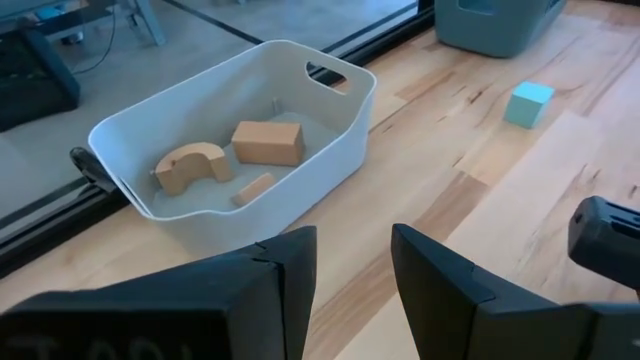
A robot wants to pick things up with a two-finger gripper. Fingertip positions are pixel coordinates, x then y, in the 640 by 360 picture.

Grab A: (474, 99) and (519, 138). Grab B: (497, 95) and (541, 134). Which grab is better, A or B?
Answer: B

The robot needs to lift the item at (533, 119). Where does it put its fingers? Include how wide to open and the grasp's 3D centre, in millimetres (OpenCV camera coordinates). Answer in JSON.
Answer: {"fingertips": [[497, 103], [552, 120]], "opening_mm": 53, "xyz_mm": [205, -74, 328]}

